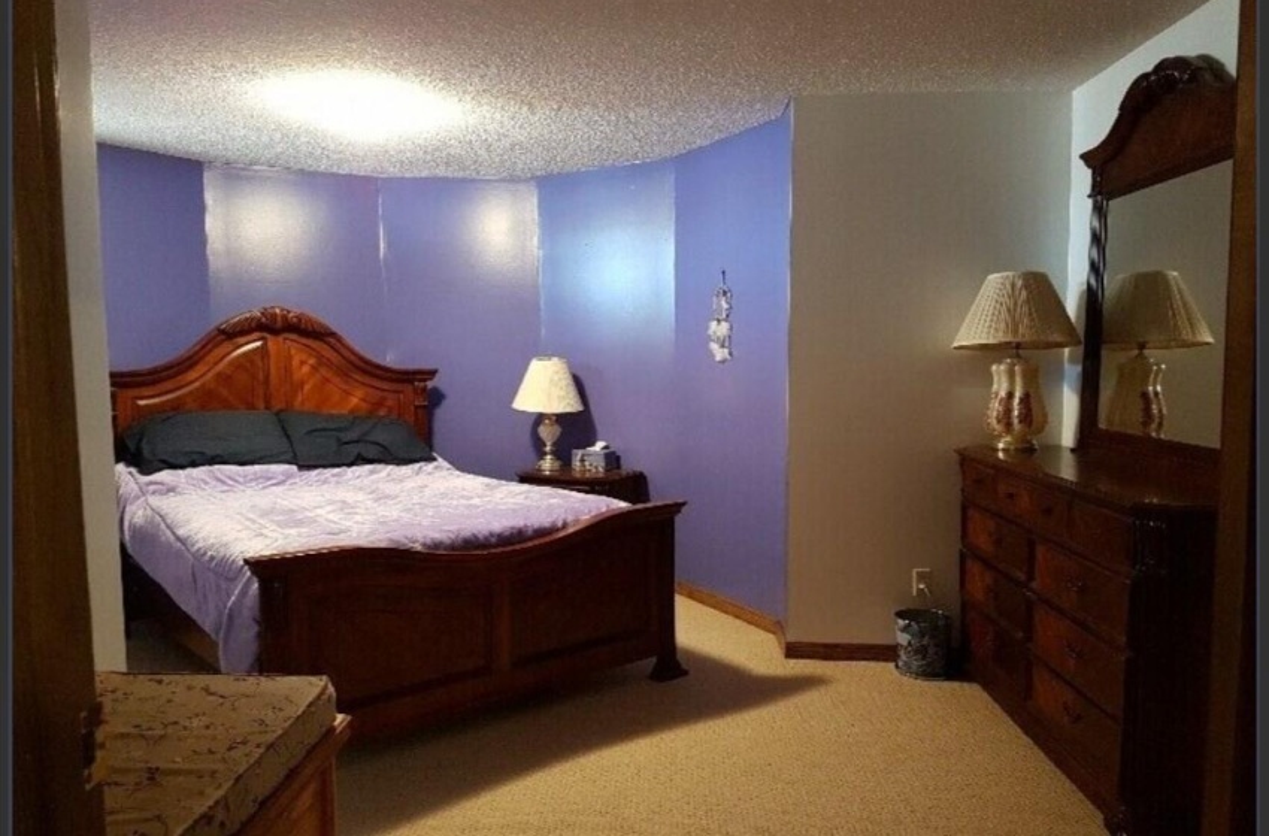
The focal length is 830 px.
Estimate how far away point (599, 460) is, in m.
4.574
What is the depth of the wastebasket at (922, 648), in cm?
315.6
